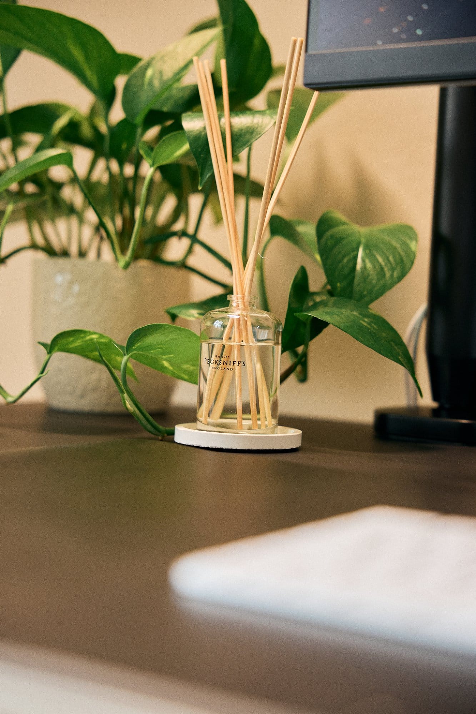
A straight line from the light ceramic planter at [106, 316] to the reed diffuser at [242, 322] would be twenty-one centimetres long.
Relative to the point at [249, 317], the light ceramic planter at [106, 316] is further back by seventeen centimetres.
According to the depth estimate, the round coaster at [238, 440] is seventy-seven centimetres from the camera.
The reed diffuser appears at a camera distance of seventy-seven centimetres.
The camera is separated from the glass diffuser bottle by seventy-seven centimetres.
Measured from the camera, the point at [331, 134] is one hundred six centimetres away.
